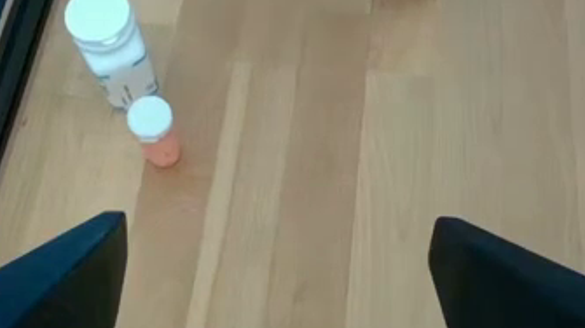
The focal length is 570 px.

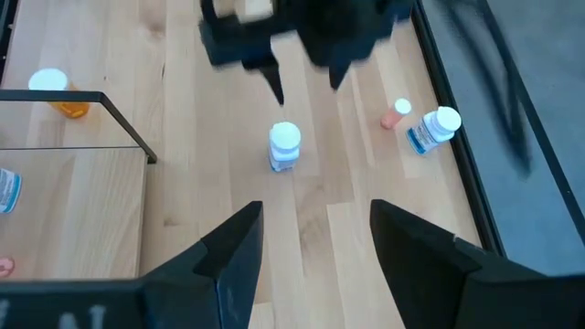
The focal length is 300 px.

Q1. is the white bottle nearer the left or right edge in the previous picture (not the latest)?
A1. Left.

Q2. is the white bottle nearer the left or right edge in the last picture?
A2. Right.

